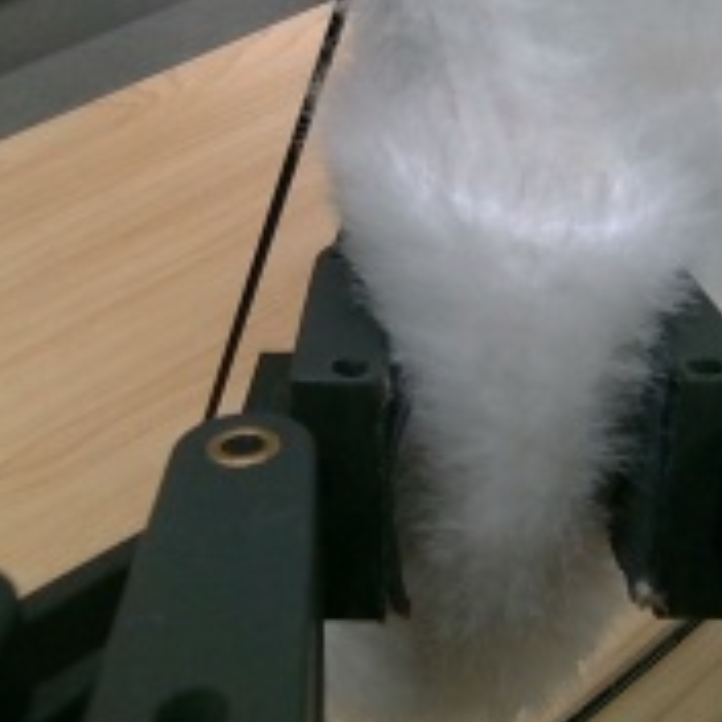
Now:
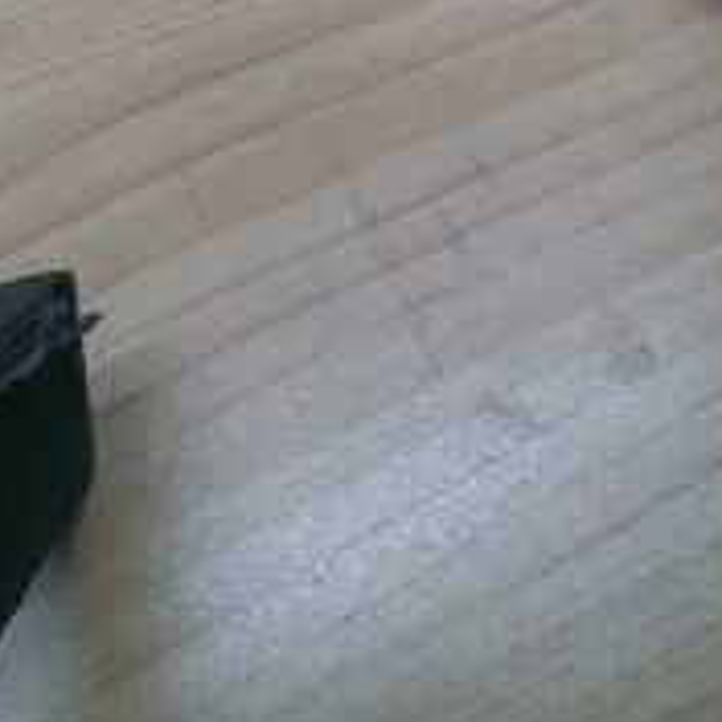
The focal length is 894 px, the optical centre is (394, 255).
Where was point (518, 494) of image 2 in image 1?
out of view
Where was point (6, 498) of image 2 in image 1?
on the gripper
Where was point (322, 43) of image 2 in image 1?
out of view
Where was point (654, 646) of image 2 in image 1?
out of view
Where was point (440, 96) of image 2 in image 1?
out of view
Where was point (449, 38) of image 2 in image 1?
out of view
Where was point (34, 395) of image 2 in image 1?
on the gripper
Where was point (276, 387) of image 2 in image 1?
out of view
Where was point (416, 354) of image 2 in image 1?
out of view
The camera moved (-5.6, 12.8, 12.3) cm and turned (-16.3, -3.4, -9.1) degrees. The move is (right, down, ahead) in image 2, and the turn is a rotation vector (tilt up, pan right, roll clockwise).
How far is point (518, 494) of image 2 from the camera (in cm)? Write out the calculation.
Match in image 1: out of view, so can't triangulate
Depth ≈ 10.1 cm
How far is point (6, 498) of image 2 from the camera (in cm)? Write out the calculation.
Match in image 1: it moves with the camera, so can't triangulate
Depth ≈ 7.3 cm
